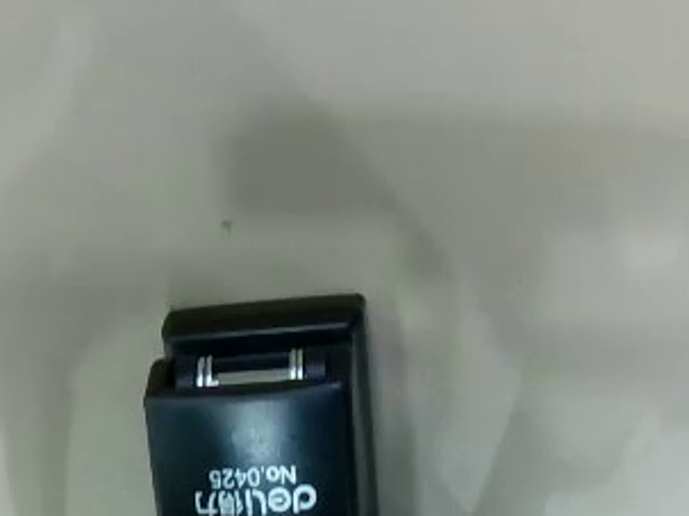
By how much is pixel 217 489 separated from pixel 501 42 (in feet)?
0.252

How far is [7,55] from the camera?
0.395 ft

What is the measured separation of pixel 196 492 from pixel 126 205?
0.048 meters

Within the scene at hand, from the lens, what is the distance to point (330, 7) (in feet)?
0.392

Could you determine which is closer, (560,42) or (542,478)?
(560,42)

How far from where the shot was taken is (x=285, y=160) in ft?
0.413

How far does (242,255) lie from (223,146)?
18 mm

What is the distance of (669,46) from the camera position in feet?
0.397

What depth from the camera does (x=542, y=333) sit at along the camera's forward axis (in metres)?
0.134

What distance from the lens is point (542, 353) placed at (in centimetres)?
13.5

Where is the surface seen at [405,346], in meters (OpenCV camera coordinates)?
(0.010, 0.014, 0.135)

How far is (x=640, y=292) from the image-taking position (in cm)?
13.2

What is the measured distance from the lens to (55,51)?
0.395 ft

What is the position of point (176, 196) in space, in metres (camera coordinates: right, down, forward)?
(-0.026, -0.010, 0.127)

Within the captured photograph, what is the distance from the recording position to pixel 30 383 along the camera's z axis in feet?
0.447

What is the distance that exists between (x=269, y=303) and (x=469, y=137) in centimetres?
4.1

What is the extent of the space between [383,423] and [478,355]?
0.020 metres

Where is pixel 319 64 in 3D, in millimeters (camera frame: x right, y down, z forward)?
(-3, -29, 122)

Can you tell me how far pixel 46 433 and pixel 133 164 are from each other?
0.171 feet

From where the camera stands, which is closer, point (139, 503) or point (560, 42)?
point (560, 42)
